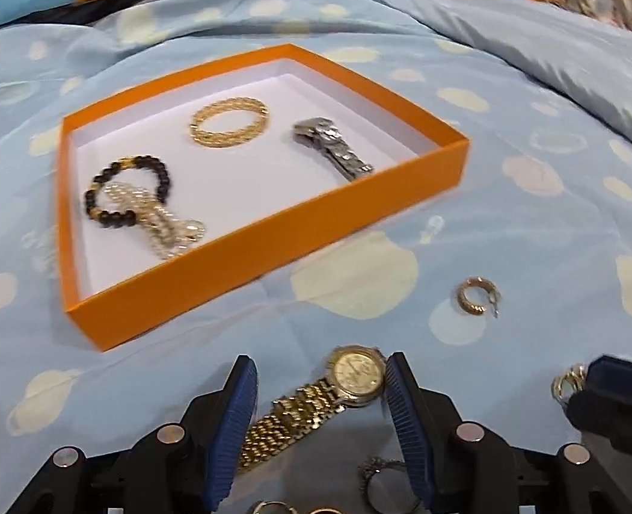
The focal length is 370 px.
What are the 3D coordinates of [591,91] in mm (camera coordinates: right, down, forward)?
(290, -178, 281)

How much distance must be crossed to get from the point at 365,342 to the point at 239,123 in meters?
0.185

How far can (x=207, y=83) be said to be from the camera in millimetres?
277

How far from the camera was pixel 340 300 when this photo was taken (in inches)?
5.84

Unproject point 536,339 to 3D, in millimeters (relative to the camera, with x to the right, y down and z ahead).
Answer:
(93, 34, 134)

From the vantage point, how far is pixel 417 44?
0.368 metres

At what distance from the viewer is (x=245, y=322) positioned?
0.142m

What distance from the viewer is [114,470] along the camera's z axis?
0.216 feet

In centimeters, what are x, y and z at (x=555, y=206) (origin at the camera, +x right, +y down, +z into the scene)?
(14.5, -3.2, 18.9)

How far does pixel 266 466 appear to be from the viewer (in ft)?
0.352

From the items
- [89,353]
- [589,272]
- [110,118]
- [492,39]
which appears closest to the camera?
[89,353]

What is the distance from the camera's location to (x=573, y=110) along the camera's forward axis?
0.295 m

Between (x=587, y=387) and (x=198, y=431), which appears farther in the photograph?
(x=587, y=387)

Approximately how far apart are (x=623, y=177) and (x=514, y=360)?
220mm

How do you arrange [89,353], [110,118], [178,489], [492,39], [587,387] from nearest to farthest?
[178,489] → [587,387] → [89,353] → [110,118] → [492,39]

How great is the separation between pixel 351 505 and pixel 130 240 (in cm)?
16.0

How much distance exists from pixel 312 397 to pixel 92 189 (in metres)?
0.184

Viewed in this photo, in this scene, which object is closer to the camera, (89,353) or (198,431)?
(198,431)

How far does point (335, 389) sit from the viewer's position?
122 mm

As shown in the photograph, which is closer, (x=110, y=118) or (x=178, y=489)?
(x=178, y=489)

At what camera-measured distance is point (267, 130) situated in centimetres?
24.2

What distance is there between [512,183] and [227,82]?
23.7cm

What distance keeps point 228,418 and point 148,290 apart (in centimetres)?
6.4
